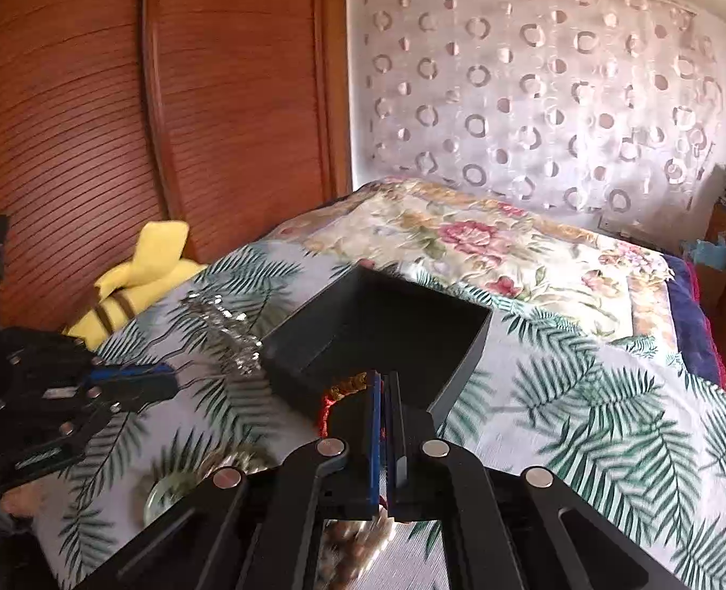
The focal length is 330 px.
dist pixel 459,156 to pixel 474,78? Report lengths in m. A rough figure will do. 0.5 m
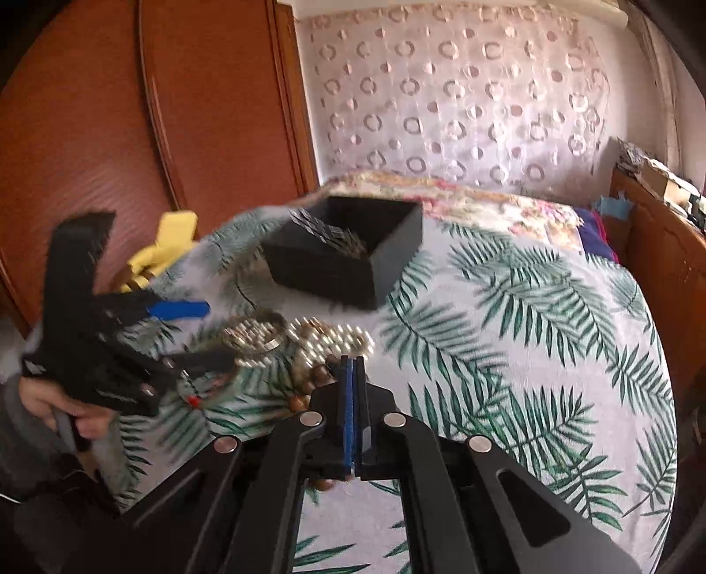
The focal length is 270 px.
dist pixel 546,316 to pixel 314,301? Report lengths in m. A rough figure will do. 0.2 m
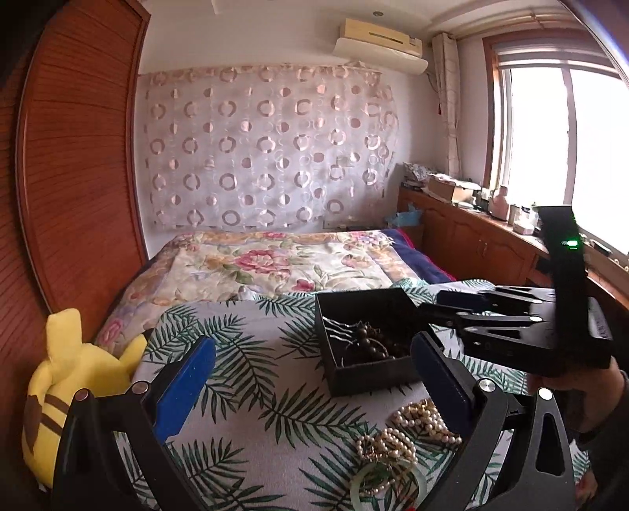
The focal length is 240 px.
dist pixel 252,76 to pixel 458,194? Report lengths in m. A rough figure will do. 1.9 m
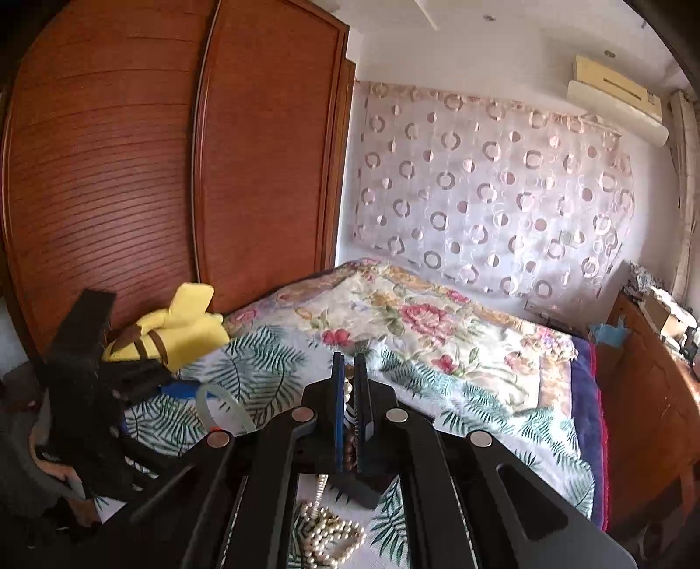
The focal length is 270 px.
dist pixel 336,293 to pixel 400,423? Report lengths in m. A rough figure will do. 1.1 m
